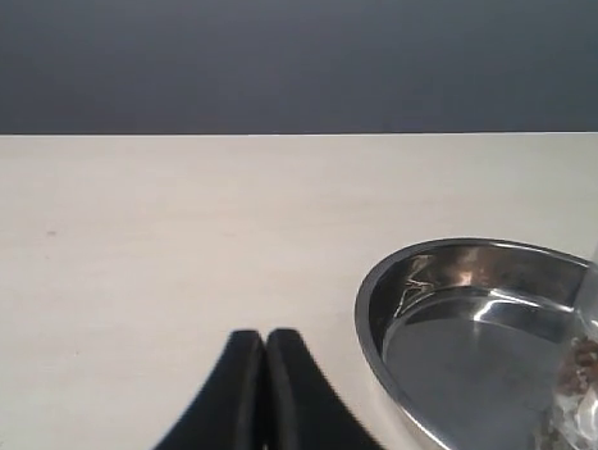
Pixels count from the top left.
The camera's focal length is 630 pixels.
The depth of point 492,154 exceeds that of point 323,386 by 64.9 centimeters.
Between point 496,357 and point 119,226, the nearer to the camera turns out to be point 496,357.
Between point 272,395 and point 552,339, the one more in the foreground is point 272,395.
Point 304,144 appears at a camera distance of 70.4 centimeters.
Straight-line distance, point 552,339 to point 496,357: 5.2 centimeters.
